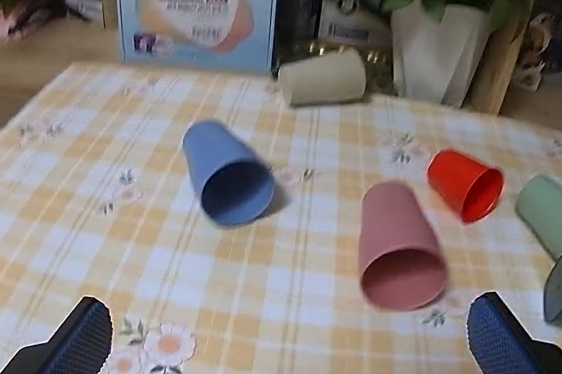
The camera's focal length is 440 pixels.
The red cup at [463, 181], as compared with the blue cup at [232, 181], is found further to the right in the image.
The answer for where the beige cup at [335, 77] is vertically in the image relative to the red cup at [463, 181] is up.
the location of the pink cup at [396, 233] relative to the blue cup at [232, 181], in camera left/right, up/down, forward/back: 13.5 cm to the right, 3.6 cm down and 10.6 cm back
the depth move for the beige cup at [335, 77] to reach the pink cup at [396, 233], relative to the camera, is closer
